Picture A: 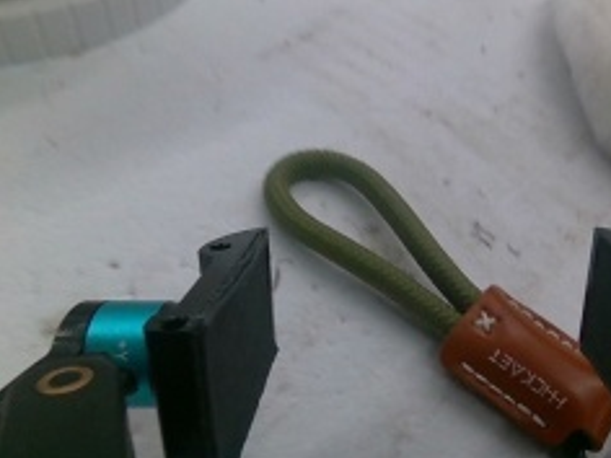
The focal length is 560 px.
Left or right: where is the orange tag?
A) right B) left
A
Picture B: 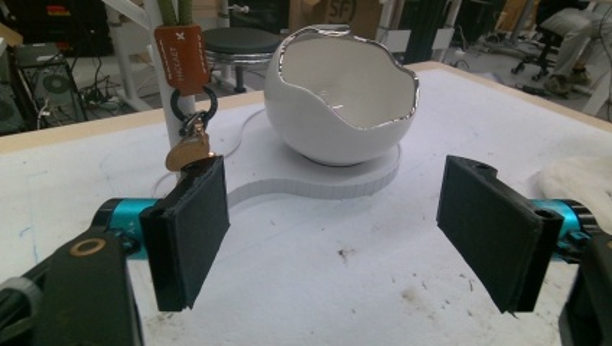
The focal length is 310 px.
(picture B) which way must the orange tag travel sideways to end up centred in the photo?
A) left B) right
B
